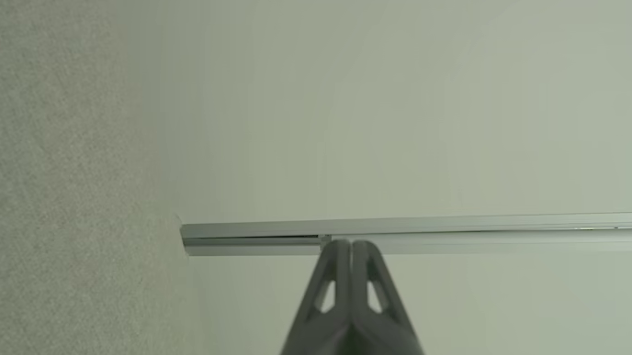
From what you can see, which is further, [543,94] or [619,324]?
[619,324]

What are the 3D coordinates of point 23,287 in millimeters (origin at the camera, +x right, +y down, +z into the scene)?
(-132, 50, 209)

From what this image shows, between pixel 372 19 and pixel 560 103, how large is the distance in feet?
0.785

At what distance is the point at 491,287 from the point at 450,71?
324 mm

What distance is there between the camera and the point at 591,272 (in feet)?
2.009

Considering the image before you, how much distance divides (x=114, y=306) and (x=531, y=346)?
0.606 m

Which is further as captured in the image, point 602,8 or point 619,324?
point 619,324

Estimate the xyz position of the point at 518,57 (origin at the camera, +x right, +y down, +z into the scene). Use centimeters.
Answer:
(22.8, -13.6, 50.4)

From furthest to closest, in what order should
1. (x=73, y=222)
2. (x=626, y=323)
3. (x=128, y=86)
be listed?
1. (x=626, y=323)
2. (x=128, y=86)
3. (x=73, y=222)

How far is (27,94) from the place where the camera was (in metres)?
0.226

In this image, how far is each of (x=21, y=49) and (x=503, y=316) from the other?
2.120ft

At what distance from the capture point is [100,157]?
283mm

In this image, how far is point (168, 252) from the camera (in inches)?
14.57

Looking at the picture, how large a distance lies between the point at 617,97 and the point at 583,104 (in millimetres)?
40

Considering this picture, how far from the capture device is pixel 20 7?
0.749 ft

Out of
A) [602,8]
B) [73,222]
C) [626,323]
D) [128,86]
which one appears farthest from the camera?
[626,323]

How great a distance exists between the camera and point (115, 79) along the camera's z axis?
1.020 feet

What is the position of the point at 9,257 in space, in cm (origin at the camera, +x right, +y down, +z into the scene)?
(-13.3, 3.5, 20.4)

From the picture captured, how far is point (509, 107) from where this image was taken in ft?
1.710

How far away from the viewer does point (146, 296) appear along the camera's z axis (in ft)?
1.060

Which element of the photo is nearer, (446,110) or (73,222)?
(73,222)

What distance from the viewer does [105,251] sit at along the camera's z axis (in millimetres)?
277

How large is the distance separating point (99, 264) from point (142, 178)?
0.281 ft
